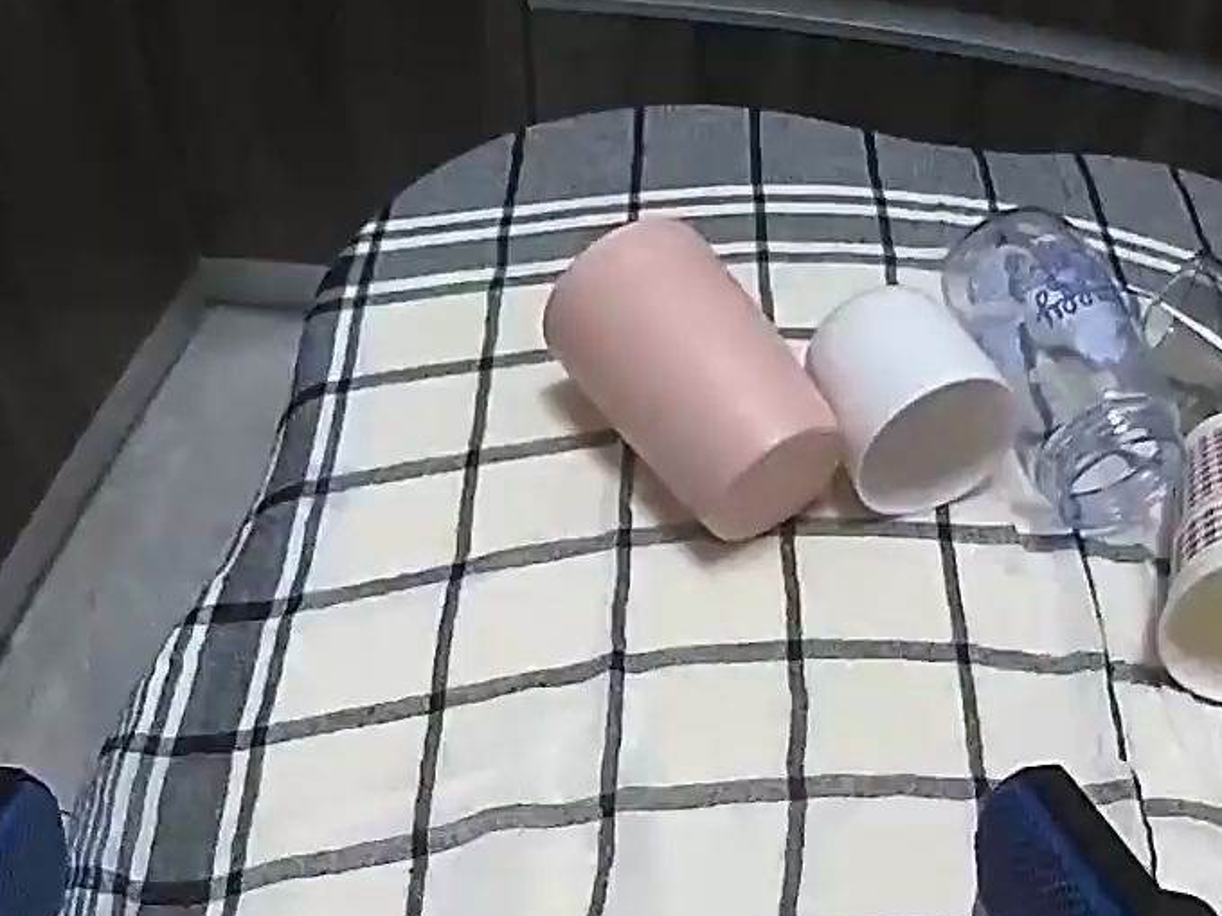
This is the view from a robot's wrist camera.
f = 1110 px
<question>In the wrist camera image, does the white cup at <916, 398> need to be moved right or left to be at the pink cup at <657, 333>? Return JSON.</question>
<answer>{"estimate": "left"}</answer>
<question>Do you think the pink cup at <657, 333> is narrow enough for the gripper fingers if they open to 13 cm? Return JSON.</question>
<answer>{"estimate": true}</answer>
